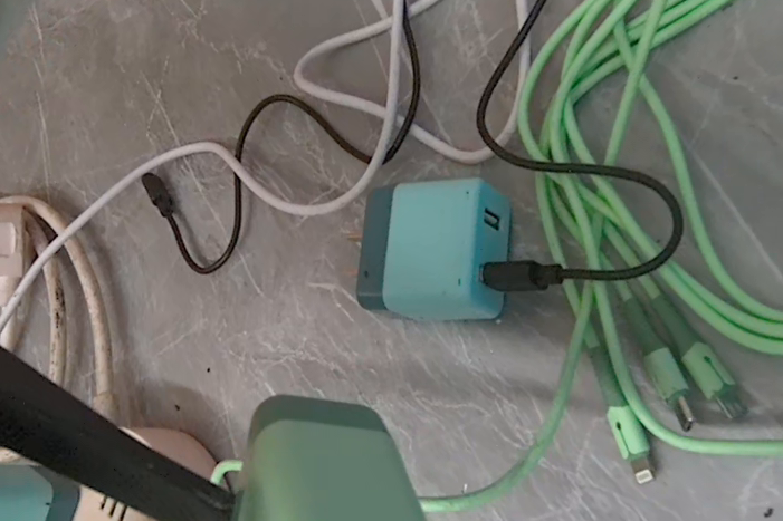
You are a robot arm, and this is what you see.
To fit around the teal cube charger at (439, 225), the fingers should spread 0.049 m.
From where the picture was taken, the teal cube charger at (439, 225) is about 0.240 m away.
